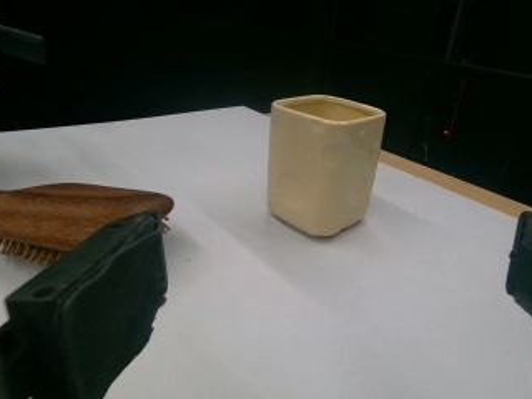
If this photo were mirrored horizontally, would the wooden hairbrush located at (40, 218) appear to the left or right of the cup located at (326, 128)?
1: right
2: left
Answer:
1
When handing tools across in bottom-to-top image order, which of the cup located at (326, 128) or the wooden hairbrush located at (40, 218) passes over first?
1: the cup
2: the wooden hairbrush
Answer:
2
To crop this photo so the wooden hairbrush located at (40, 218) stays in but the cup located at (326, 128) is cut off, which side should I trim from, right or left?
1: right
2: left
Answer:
1
